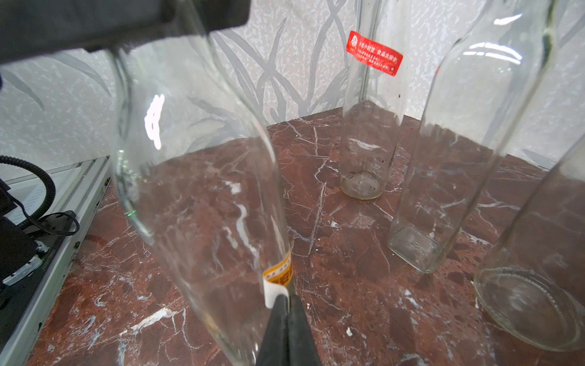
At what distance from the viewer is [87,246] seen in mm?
291

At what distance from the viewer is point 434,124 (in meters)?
0.17

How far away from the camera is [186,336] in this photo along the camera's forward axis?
195 mm

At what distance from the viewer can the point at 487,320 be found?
191 mm

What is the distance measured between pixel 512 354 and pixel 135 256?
1.326 ft

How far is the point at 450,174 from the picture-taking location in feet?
0.55

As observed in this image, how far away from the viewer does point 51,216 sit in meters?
0.32

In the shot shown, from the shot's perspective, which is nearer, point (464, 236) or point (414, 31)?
point (464, 236)

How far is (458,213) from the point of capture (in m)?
0.18

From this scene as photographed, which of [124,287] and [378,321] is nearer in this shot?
[378,321]

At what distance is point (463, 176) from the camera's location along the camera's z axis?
0.16 meters

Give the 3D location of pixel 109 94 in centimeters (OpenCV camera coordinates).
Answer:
(-41.7, -18.8, 45.9)

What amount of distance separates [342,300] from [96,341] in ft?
0.81

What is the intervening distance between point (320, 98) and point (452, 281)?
22.75 inches

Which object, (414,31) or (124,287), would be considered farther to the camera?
(414,31)

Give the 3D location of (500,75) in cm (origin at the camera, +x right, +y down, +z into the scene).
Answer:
(12.5, -6.0, 12.9)

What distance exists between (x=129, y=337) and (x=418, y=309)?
0.28 meters
